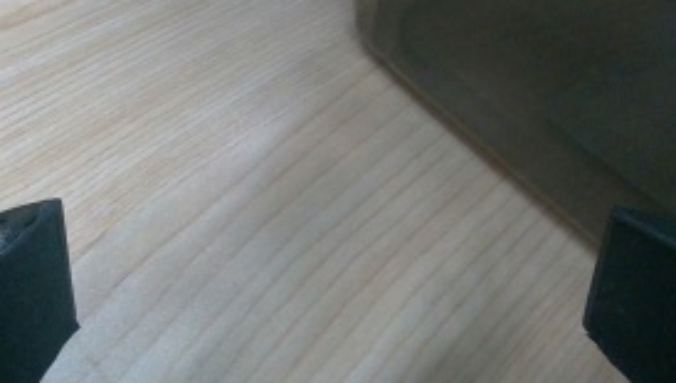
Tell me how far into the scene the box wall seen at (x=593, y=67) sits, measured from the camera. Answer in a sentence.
That's 7.6 inches.

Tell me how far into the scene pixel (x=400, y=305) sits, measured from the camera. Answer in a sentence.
That's 5.4 inches.

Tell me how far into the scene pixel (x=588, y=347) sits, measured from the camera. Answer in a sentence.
That's 5.4 inches.

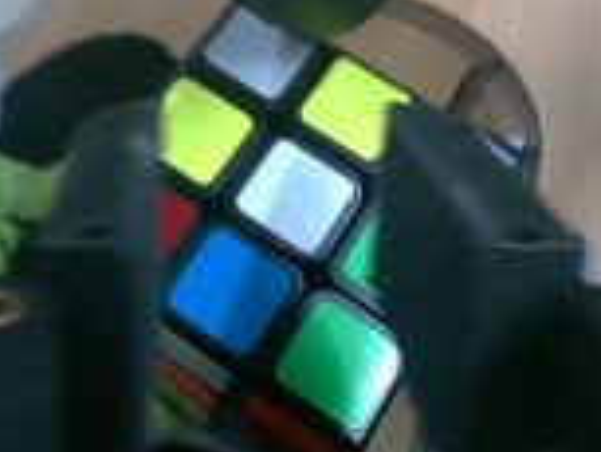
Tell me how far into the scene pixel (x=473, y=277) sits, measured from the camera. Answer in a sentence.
That's 3.1 inches.

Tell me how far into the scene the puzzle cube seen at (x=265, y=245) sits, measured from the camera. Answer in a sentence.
That's 5.2 inches.

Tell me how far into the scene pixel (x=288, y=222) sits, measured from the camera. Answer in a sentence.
That's 5.2 inches.

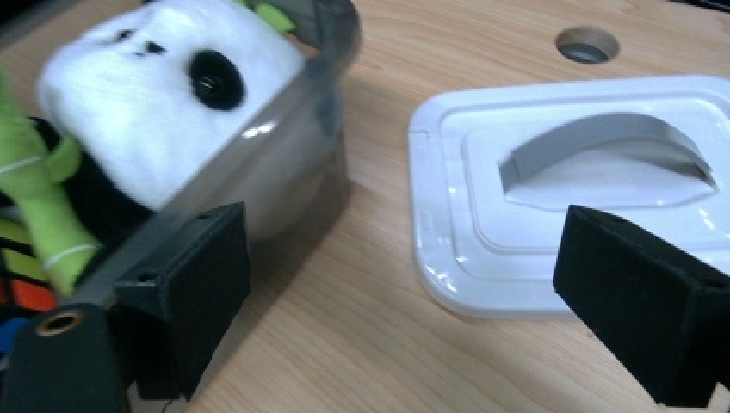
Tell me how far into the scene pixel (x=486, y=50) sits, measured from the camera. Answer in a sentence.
That's 12.7 inches.

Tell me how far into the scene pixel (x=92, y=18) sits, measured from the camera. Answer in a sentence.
That's 7.8 inches.

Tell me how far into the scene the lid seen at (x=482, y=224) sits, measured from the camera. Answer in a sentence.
That's 9.4 inches.

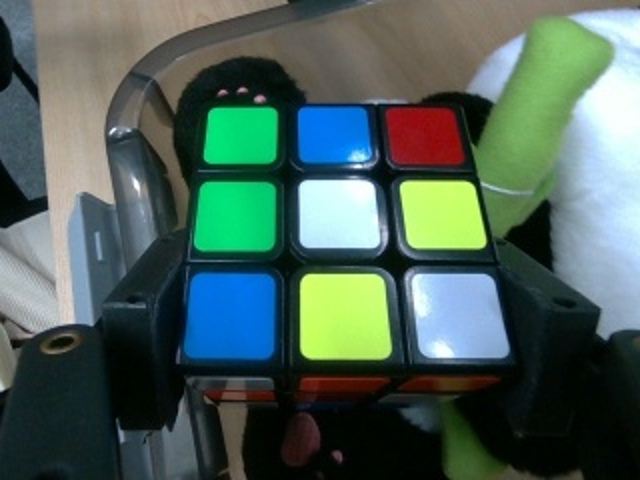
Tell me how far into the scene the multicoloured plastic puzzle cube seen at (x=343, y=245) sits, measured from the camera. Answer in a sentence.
That's 3.2 inches.

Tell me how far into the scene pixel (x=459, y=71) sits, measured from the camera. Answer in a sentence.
That's 11.8 inches.

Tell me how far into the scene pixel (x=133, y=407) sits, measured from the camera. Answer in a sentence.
That's 2.7 inches.

